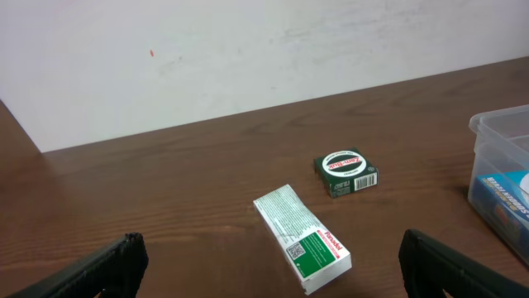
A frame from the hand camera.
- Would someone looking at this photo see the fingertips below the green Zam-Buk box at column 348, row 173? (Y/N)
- Y.
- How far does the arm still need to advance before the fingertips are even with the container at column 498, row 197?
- Estimated 13.1 cm.
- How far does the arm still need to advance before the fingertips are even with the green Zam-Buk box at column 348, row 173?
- Estimated 21.7 cm.
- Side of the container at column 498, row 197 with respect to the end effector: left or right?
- Easy: right.
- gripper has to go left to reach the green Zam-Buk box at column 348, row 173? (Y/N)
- N
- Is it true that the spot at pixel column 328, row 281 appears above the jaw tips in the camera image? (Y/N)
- N.
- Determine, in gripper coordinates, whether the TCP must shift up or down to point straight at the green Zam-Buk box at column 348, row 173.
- Go down.
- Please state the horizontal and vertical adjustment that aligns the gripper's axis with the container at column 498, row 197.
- It's 21.5 cm right and 7.5 cm down in the gripper's frame.
